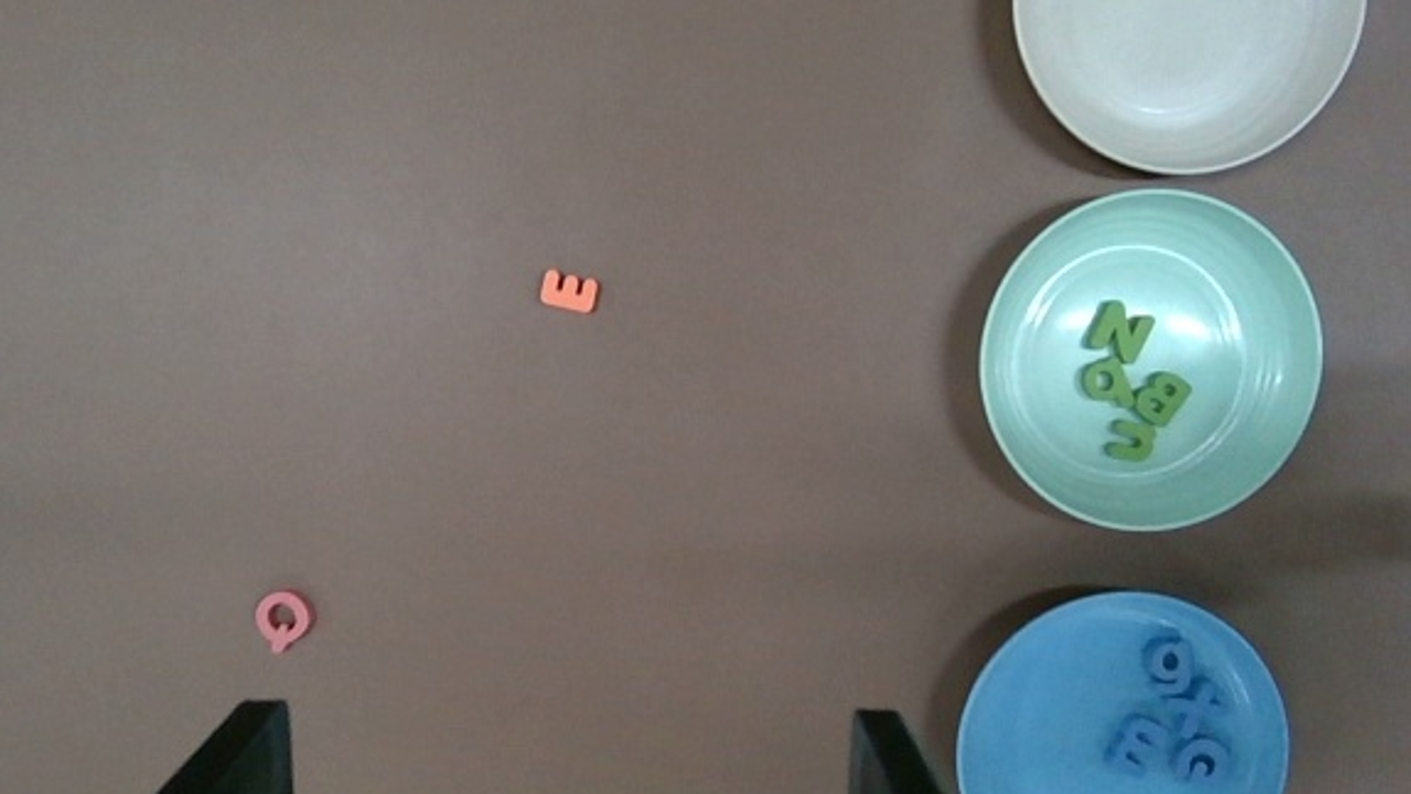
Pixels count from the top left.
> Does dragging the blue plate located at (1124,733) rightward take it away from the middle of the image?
Yes
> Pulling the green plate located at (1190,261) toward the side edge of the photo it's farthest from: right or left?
Left
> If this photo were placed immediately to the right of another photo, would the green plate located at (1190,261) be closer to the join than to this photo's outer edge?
No
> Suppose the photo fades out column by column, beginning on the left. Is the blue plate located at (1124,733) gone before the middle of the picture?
No
